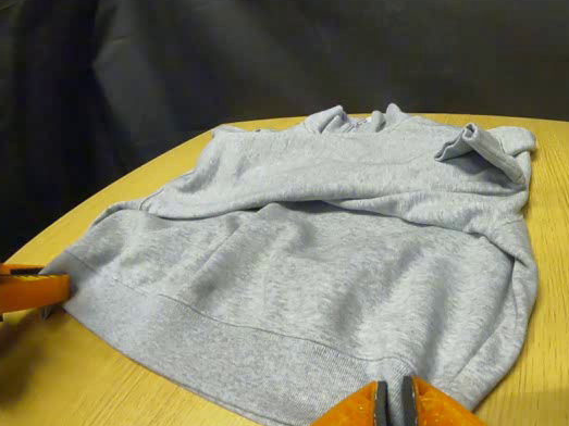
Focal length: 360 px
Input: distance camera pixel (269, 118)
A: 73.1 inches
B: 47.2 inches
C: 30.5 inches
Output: C
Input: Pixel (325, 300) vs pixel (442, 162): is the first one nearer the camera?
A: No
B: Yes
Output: B
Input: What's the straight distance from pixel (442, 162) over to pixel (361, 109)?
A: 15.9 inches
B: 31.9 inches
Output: A
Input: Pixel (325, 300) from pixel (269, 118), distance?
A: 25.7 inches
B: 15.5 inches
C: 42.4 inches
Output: A
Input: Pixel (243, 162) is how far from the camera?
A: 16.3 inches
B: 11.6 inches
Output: A
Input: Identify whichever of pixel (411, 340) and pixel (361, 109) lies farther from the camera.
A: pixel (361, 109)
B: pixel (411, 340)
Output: A
